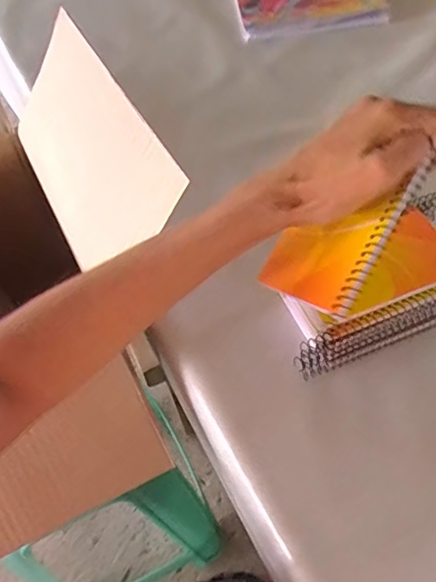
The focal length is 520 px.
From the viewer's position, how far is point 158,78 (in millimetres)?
652

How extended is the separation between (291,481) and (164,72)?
0.513 m

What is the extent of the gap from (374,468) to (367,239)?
0.571ft

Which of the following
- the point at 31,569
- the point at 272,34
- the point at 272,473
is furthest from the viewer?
the point at 31,569

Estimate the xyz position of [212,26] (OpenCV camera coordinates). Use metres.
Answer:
(-0.008, -0.357, 0.737)

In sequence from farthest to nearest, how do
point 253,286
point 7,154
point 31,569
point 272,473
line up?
point 31,569 → point 7,154 → point 253,286 → point 272,473

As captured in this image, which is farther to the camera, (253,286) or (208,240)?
(253,286)

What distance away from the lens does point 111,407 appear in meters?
0.425

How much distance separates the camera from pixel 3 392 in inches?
12.82

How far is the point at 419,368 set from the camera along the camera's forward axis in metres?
0.431

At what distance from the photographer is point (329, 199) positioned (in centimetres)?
31.8

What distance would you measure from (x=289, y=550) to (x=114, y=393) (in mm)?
182

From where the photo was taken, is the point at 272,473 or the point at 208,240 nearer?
the point at 208,240

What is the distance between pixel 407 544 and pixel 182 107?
51.4 cm

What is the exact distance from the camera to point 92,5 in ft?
2.516

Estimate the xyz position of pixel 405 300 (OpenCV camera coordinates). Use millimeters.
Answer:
(147, 8, 410)

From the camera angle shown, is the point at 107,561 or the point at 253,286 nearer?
the point at 253,286

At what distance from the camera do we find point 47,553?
1.070 meters

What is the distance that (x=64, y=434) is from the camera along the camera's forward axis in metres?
0.416

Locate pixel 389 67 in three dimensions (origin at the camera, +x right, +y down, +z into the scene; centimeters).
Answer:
(20.8, -27.0, 65.6)

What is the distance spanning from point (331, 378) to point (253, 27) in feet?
1.718

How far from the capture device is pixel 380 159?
1.000 ft

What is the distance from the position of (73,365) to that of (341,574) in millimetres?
233
